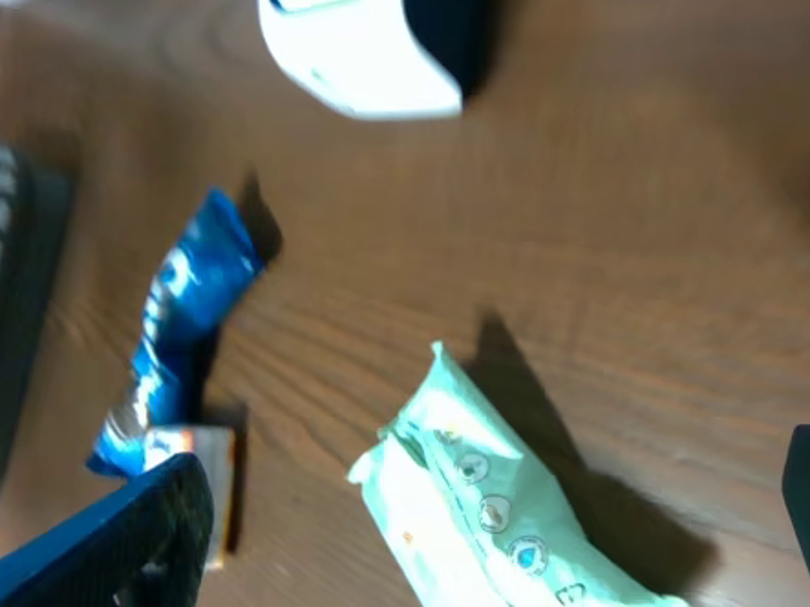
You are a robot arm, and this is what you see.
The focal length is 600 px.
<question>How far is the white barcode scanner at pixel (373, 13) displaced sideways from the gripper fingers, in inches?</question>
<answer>Left: 1.6 in</answer>
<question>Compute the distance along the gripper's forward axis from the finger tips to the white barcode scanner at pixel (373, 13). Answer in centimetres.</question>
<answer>17.1 cm</answer>
